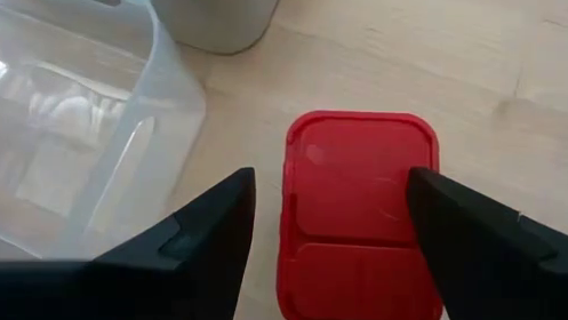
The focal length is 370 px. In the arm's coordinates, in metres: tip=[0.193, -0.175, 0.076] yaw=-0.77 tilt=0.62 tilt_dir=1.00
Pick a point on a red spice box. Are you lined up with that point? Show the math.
Red spice box: at (359, 214)
Spot straight below the gripper: (333, 186)
Gap right in the picture ≈ 0.007 m
Gap up in the picture ≈ -0.009 m
Picture right, in the arm's axes = (cos(yaw), sin(yaw)) = (cos(-0.77), sin(-0.77)) = (0.718, -0.696)
Picture up, in the arm's axes = (-sin(yaw), cos(yaw)) = (0.696, 0.718)
Move = gap right · picture right + gap up · picture up = 0.007 · (0.718, -0.696) + (-0.009) · (0.696, 0.718) = (-0.001, -0.011) m
Target = tip + move = (0.193, -0.175) + (-0.001, -0.011) = (0.192, -0.186) m
Length of the move = √((-0.001)² + (-0.011)²) = 0.011 m
Lined up (within 0.02 m)? 0.011 < 0.02, so yes
